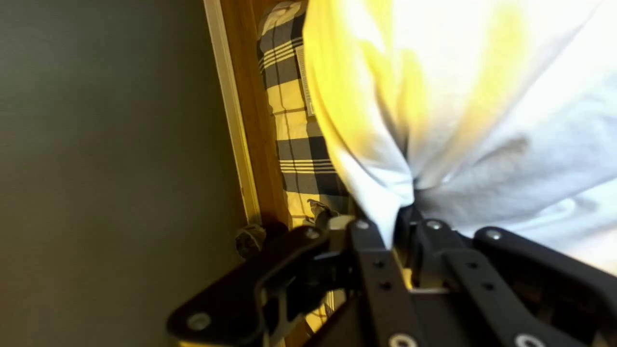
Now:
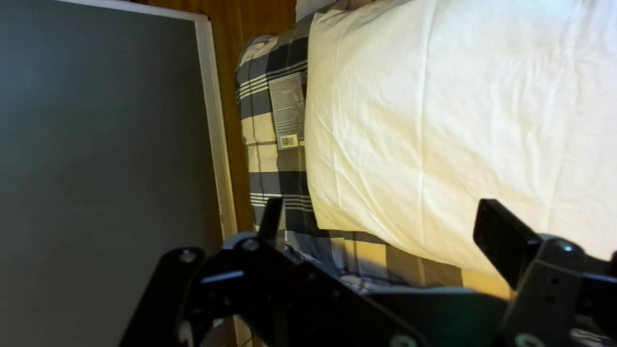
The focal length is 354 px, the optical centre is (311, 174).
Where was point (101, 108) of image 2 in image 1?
[119, 88]
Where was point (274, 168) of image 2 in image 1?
[304, 135]
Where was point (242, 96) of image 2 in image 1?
[266, 65]
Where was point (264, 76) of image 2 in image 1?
[289, 43]
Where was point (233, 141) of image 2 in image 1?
[248, 115]
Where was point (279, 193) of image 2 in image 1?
[310, 159]
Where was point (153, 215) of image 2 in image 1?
[178, 191]
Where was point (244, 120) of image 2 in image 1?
[269, 89]
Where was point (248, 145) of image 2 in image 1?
[276, 114]
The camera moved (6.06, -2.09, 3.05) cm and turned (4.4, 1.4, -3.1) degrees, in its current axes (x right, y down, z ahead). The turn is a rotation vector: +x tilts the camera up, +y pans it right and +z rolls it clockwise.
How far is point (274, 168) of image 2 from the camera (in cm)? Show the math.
Match in image 1: (304, 135)
Lens distortion: small
Corrected for the turn = (304, 135) rotated by (-4.4, -1.4, 3.1) degrees = (297, 162)
Shift in x = 297 - 274 = 23 px
Pixels from centre = 297 - 311 = -14 px
Depth = (focal length * move right - pixels from centre * move ahead) / shift = (354 * 6.06 - (-14) * 3.05) / 23 = (2145.24 - (-42.7)) / 23 = 2187.94 / 23 = 95.1 cm
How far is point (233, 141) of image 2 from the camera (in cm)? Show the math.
Match in image 1: (248, 115)
Lens distortion: small
Corrected for the turn = (248, 115) rotated by (-4.4, -1.4, 3.1) degrees = (242, 139)
Shift in x = 242 - 233 = 9 px, too small to triangulate
Estimated depth ~ 237.3 cm
